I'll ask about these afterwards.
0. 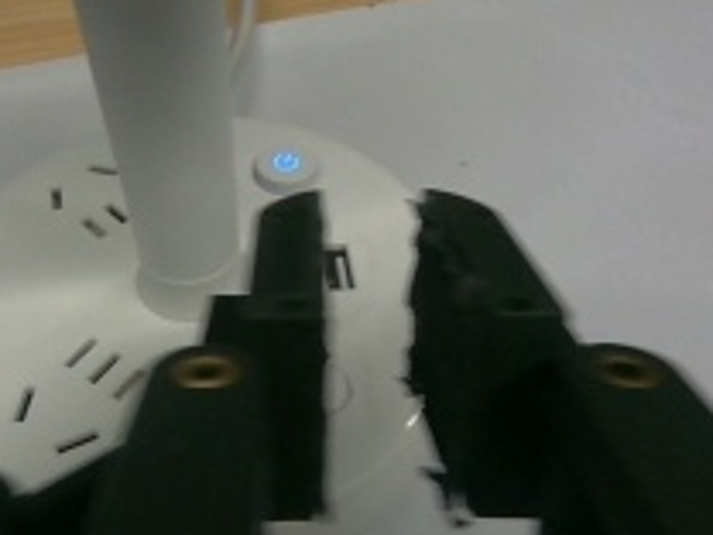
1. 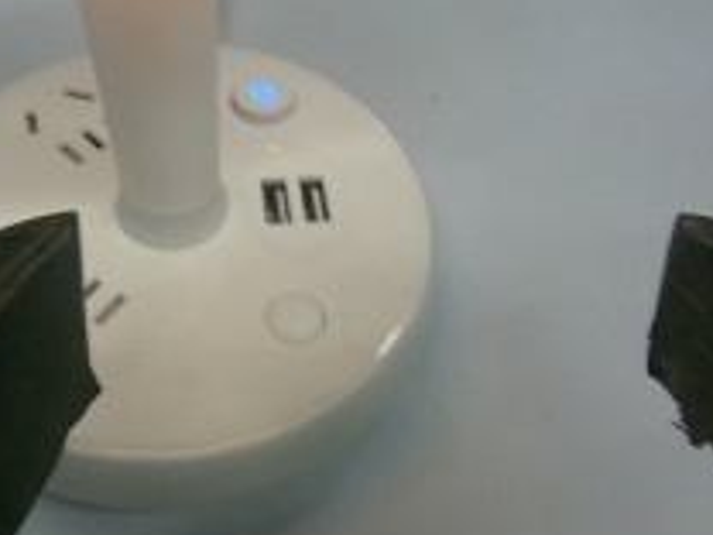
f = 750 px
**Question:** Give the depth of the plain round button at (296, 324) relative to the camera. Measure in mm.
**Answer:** 151

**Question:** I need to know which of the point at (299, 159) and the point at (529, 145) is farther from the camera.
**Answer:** point at (529, 145)

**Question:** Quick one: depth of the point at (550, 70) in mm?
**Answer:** 252

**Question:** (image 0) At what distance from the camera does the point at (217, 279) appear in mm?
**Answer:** 152

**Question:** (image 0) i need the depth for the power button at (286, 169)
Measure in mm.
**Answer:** 184

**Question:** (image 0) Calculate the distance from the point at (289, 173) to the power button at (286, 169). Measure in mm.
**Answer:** 2

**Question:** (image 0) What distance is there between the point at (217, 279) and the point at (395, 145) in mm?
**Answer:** 106

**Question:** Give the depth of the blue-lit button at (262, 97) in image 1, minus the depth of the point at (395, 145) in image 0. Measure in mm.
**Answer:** -58

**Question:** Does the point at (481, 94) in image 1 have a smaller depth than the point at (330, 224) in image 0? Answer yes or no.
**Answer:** no

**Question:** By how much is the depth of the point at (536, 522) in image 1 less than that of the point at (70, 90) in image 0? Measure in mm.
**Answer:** 88

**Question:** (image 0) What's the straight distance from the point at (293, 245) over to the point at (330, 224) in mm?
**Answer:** 81

